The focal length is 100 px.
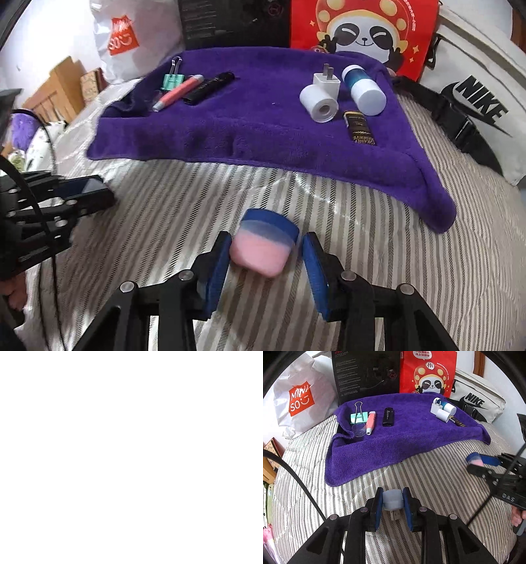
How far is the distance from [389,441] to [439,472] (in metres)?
0.088

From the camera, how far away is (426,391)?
279 mm

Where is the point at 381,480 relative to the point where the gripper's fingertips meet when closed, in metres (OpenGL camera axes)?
(-0.015, 0.013, -0.006)

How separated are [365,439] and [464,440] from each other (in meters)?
0.223

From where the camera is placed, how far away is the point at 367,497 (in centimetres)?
12.3

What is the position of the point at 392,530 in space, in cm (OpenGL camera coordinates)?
(0.0, -7.6, -9.9)

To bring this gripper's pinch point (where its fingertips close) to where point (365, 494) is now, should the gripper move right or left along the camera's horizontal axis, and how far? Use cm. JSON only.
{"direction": "left", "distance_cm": 3.5}

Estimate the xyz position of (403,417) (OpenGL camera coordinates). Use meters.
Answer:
(0.026, 0.114, -0.221)

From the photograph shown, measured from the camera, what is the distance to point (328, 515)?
10.4 cm

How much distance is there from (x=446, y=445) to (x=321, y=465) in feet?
0.790

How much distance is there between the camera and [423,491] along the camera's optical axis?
5.00 inches

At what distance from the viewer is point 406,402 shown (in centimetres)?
26.8

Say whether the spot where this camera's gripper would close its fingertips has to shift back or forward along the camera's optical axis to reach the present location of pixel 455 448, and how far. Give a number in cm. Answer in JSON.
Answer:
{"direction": "forward", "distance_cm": 4.2}

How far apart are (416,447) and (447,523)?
11.4 centimetres

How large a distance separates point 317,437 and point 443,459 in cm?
29.5

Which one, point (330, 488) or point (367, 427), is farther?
point (367, 427)

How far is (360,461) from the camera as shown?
0.134 meters

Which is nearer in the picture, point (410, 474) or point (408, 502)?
point (408, 502)

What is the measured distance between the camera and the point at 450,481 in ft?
0.439

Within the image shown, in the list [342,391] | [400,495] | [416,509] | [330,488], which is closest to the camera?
[416,509]

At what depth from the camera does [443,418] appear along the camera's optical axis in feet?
0.684

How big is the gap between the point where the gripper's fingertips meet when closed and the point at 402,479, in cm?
2.2

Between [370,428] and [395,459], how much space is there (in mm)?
84

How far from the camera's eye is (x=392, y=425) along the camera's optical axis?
197 mm

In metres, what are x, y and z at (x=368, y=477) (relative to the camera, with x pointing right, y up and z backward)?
(-0.035, -0.018, -0.139)

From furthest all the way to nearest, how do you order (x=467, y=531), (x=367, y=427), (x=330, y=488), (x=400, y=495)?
(x=367, y=427) → (x=330, y=488) → (x=400, y=495) → (x=467, y=531)
